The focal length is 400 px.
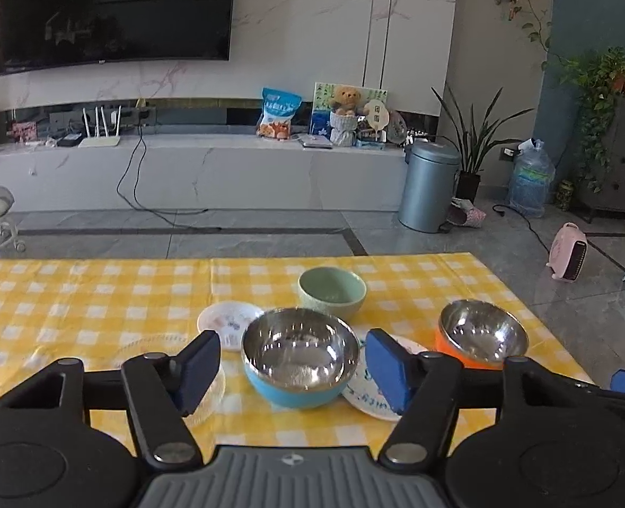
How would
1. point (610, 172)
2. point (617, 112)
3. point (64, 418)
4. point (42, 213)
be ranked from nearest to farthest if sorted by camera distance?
1. point (64, 418)
2. point (42, 213)
3. point (617, 112)
4. point (610, 172)

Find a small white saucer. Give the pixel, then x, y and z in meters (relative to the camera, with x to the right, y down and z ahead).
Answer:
(229,320), at (-0.113, 0.092, 0.530)

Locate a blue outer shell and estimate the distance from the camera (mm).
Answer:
(300, 358), 438 mm

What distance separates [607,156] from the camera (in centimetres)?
212.4

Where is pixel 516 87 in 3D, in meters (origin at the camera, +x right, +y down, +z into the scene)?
(1.284, -1.023, 2.076)

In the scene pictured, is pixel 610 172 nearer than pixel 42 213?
No

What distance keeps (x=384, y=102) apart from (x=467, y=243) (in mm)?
848

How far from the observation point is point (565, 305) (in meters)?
1.40

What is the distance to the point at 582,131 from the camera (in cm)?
221.9

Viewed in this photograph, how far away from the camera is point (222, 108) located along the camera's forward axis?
72.04 inches

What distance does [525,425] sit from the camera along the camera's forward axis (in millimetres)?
64

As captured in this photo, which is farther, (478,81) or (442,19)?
(478,81)

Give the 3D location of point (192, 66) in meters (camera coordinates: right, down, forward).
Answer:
(-0.569, -0.898, 1.682)

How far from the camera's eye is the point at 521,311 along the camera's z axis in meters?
0.63

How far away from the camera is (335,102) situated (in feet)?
6.17

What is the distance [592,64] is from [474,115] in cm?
108.9

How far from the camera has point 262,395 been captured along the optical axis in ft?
1.29

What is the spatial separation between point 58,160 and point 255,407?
1.66 metres

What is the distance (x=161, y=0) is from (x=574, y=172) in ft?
9.29
